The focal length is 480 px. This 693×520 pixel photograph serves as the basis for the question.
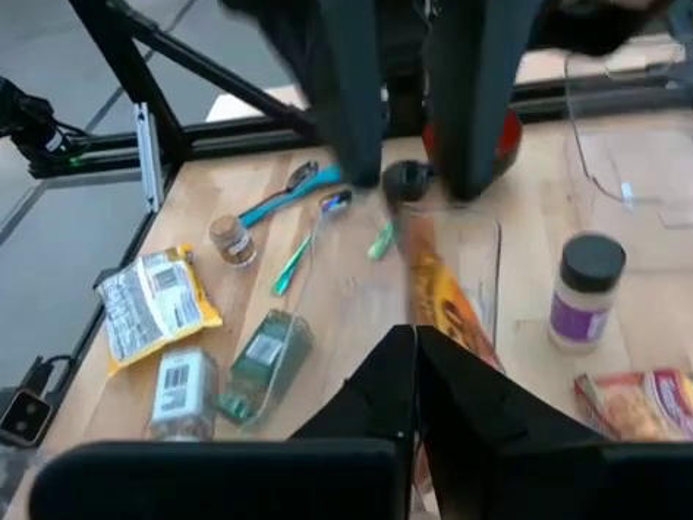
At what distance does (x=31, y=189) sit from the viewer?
8.033 feet

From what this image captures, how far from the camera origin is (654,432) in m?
0.31

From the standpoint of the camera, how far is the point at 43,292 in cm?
193.4

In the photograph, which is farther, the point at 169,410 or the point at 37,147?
the point at 37,147

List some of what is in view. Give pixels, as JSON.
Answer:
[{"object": "narrow orange-brown snack packet", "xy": [440, 295]}]

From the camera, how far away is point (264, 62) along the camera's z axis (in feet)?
9.09

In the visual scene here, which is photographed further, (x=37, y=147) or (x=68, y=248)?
(x=68, y=248)

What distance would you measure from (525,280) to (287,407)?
0.27 meters

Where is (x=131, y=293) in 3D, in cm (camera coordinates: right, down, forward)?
(-23.7, 3.7, 52.9)

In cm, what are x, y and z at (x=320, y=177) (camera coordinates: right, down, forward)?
(-3.4, -11.0, 63.5)

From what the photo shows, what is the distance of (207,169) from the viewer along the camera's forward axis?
734mm

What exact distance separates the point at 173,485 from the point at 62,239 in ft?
8.08

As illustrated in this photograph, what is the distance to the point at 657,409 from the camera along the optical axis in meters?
0.32

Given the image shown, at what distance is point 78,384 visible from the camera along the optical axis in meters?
0.52

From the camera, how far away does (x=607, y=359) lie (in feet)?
1.31

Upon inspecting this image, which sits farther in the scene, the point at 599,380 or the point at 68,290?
the point at 68,290

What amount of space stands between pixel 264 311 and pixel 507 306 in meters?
0.26

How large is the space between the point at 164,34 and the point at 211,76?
0.242ft
